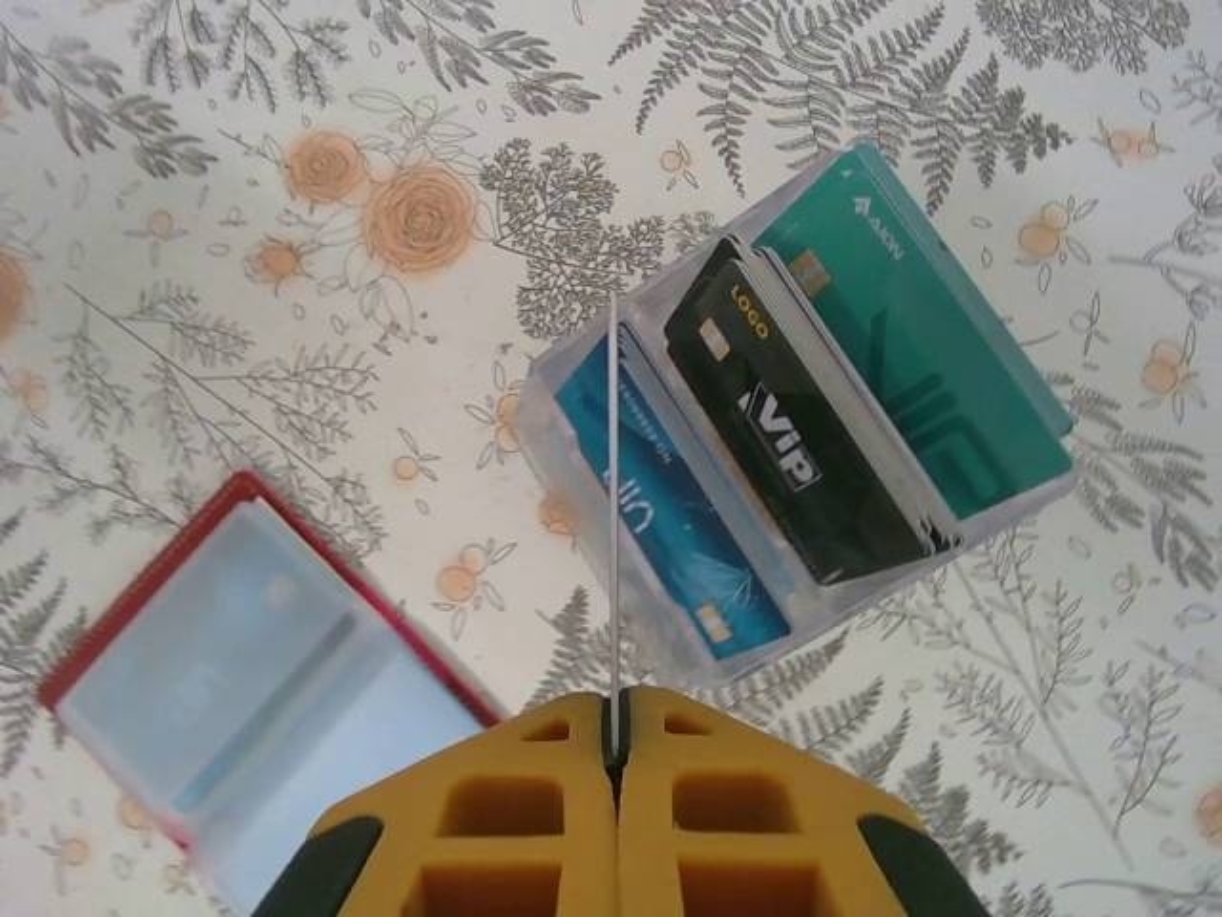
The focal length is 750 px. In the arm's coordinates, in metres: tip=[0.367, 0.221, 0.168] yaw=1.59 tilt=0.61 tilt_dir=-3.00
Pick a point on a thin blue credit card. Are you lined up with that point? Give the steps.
Thin blue credit card: at (701, 568)
Going straight down, the gripper lands at: (657, 631)
Gap right in the picture ≈ 0.013 m
Gap up in the picture ≈ 0.020 m
Picture right, in the arm's axes = (cos(yaw), sin(yaw)) = (cos(1.59), sin(1.59)) = (-0.019, 1.000)
Picture up, in the arm's axes = (-sin(yaw), cos(yaw)) = (-1.000, -0.019)
Move = gap right × picture right + gap up × picture up = 0.013 × (-0.019, 1.000) + 0.020 × (-1.000, -0.019) = (-0.020, 0.013) m
Goal = tip + move = (0.367, 0.221) + (-0.020, 0.013) = (0.347, 0.234) m
Length of the move = √((-0.020)² + 0.013²) = 0.024 m
Lined up (within 0.02 m)? 0.024 ≥ 0.02, so no
